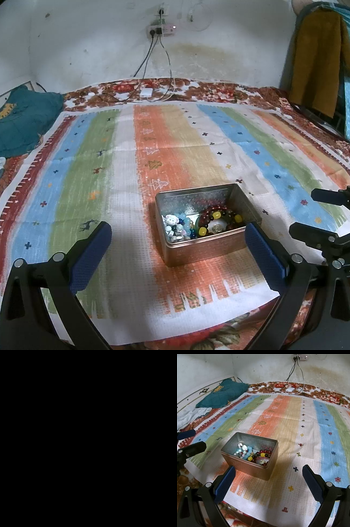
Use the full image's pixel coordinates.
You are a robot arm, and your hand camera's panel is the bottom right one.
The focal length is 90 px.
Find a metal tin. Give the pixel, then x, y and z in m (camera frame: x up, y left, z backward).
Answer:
(255, 471), at (-0.074, 0.021, -0.202)

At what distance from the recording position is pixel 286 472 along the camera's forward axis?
21.5 cm

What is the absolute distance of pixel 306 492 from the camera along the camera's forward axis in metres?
0.168

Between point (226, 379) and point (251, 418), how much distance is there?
3.251 feet

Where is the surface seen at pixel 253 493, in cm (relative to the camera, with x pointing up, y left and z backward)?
(-13.1, 2.8, -18.9)

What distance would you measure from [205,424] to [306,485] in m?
0.636

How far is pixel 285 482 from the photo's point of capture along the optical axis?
0.195m

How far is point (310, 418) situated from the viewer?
0.412 m

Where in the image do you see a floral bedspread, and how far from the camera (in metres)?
(332, 397), 0.634 metres

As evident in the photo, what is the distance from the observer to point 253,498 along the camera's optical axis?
0.179 metres

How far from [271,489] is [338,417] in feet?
1.934

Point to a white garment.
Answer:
[192, 414]

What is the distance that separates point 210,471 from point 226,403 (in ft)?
2.073

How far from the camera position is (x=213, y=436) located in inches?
15.21

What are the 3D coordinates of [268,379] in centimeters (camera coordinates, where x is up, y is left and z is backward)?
(83.3, -4.6, -98.1)

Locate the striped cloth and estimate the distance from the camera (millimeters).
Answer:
[299, 421], 403 millimeters

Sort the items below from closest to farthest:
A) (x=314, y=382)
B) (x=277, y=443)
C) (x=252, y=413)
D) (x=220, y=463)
(x=277, y=443) < (x=220, y=463) < (x=252, y=413) < (x=314, y=382)

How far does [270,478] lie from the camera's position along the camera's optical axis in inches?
8.66

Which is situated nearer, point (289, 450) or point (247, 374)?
point (289, 450)

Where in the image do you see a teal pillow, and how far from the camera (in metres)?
(223,392), 0.742 metres

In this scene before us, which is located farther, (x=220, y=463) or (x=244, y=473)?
(x=220, y=463)

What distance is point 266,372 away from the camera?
0.908 metres
